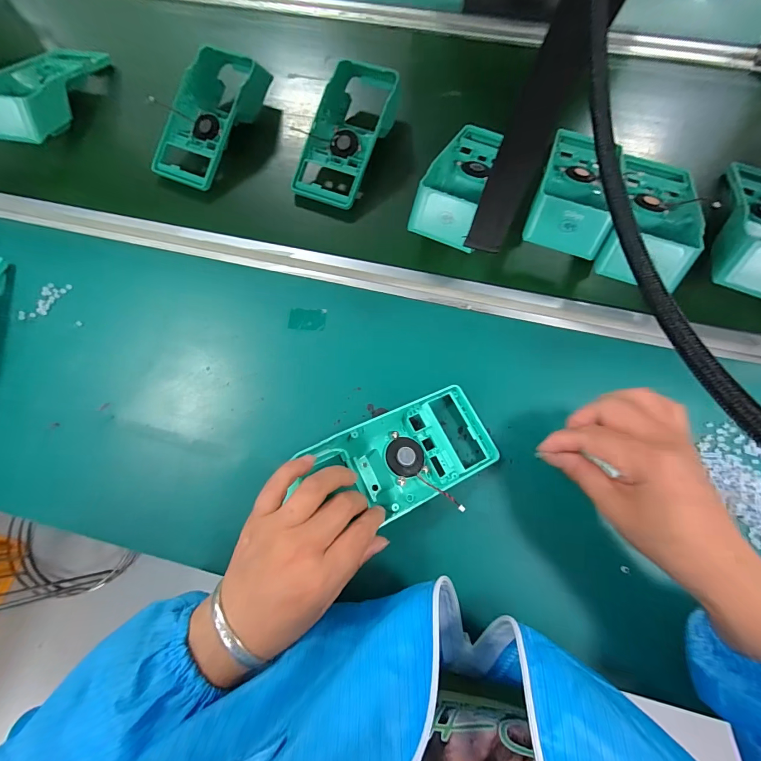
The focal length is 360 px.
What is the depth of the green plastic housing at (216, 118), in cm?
46.0
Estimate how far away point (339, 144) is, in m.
0.415
